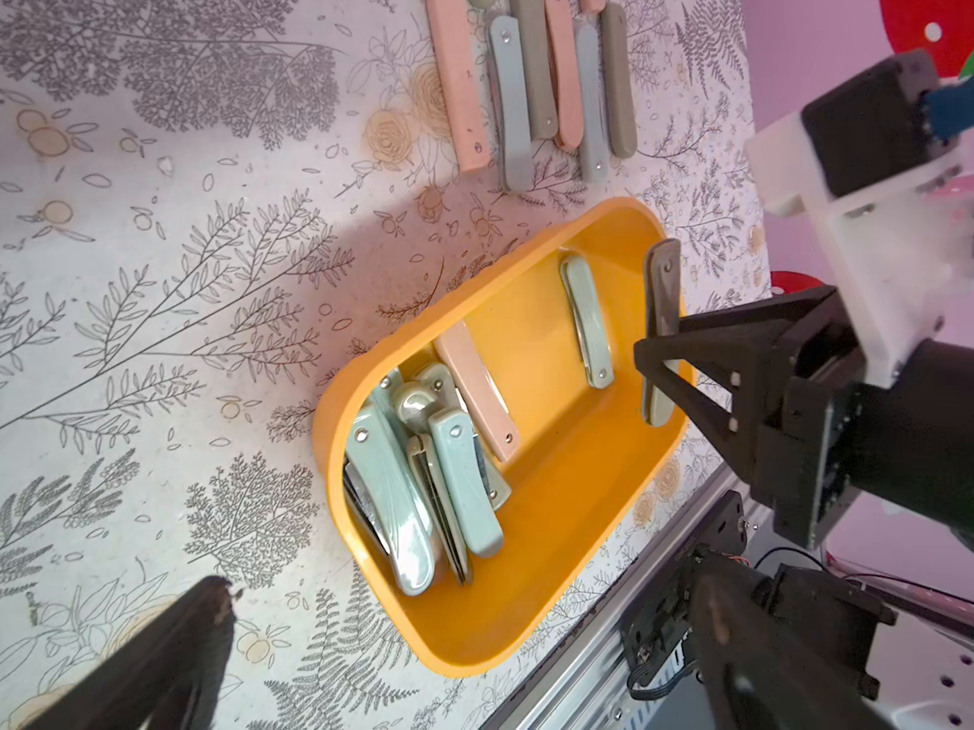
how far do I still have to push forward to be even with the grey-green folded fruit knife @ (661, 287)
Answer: 6.2 inches
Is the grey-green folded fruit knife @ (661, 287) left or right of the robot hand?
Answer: right
